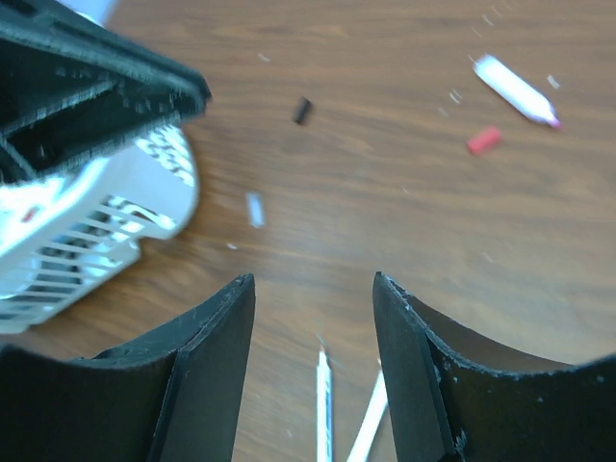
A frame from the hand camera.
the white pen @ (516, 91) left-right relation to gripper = right
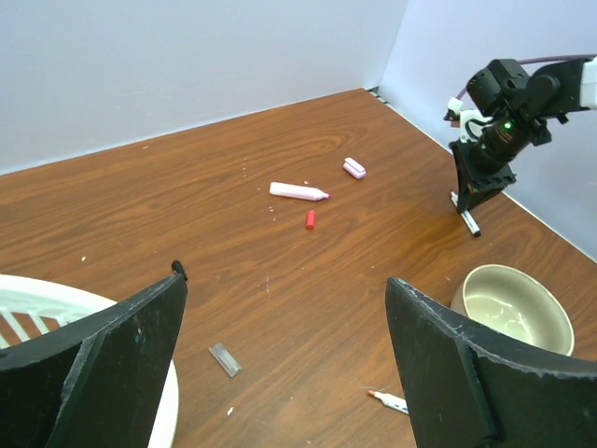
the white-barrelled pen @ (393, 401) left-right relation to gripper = right
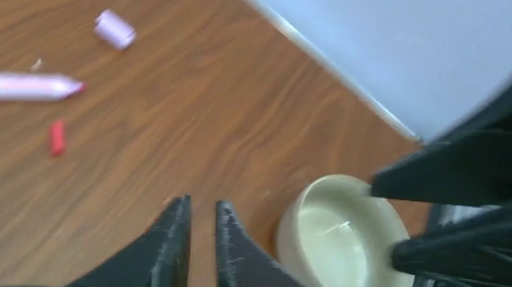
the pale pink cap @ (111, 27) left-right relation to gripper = left
